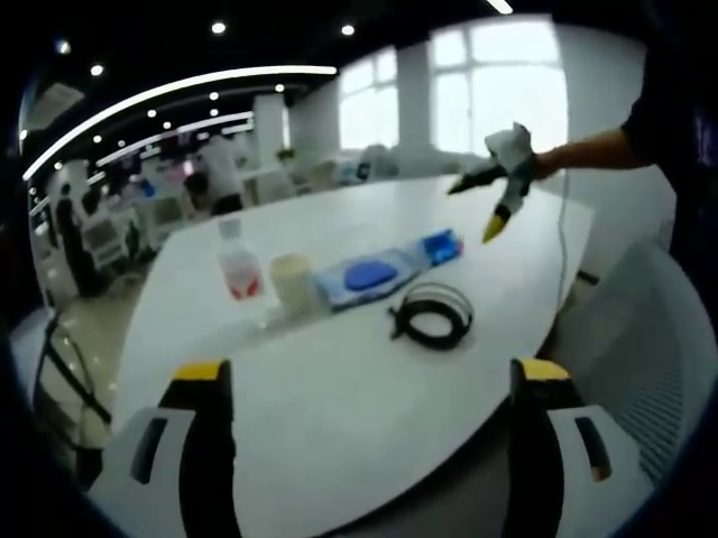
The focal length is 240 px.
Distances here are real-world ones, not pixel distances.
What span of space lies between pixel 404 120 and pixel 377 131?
655mm

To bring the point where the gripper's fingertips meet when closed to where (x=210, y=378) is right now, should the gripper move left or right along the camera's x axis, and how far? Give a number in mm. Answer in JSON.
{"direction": "left", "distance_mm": 62}

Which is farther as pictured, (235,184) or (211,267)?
(235,184)

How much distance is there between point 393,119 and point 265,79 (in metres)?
3.268

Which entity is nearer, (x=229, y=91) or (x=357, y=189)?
(x=357, y=189)

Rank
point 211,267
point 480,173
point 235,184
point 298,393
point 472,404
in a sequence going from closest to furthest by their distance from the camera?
point 472,404 < point 298,393 < point 480,173 < point 211,267 < point 235,184

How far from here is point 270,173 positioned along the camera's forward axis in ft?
9.364

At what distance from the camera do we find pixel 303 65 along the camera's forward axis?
319.3cm

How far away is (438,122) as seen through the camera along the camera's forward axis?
8.473 ft

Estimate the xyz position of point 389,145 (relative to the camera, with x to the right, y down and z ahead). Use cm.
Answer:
(33.5, -182.7, 337.9)

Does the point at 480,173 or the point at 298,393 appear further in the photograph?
the point at 480,173

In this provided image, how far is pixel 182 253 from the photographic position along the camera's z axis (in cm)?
61.7

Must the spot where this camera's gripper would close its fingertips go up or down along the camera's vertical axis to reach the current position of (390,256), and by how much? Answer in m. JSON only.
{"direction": "up", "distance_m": 0.065}

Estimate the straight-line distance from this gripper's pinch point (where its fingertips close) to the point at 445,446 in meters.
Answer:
0.164

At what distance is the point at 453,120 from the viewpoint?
2.394 metres

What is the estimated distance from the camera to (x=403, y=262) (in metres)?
0.494

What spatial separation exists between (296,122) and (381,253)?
633.3 cm

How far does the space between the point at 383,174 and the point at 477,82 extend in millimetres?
1629

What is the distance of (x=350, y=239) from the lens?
64.4 cm

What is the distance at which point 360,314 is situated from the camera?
0.372 m

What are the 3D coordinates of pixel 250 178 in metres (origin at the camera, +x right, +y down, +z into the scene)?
(-1.538, -1.101, 2.717)

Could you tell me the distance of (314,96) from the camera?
448.3 centimetres

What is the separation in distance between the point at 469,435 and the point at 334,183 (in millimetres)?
3139

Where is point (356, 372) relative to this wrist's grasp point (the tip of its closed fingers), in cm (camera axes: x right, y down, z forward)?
(-1.2, 8.5, 14.8)

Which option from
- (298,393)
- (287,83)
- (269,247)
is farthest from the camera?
(287,83)

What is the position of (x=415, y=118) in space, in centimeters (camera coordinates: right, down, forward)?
(65.0, -198.3, 279.7)

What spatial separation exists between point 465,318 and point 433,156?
1895 mm
